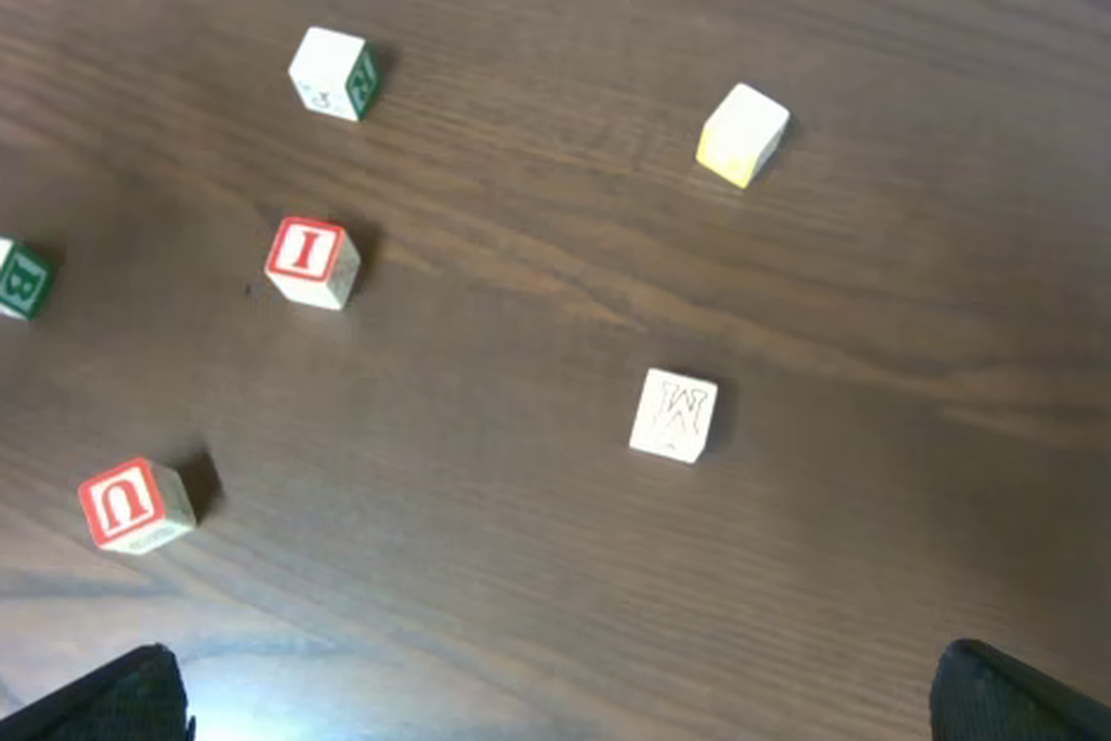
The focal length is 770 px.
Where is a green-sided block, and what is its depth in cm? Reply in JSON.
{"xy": [22, 284], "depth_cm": 36.7}
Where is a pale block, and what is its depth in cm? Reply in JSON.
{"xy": [678, 402], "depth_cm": 32.5}
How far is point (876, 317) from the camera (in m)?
0.364
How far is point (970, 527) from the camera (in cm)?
33.6
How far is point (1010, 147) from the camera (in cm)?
38.7
